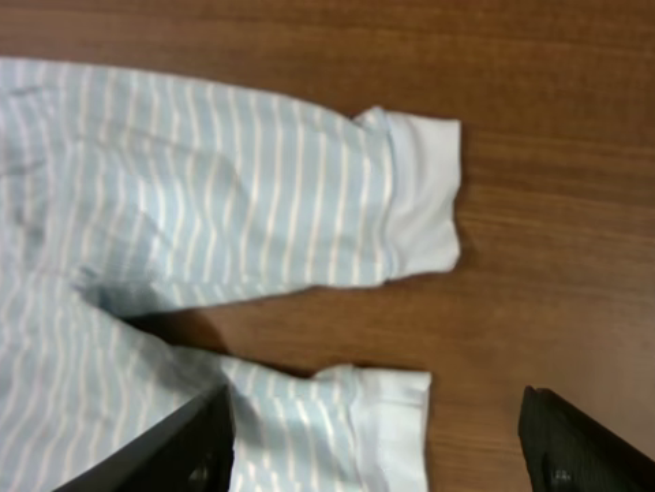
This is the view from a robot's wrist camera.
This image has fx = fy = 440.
Would you say the cloth seen at (165,192) is left or right of the gripper? Return JSON.

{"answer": "left"}

The cloth seen at (165,192): still ahead of the fingertips after they advance 11 in in the direction they face? Return JSON.

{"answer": false}

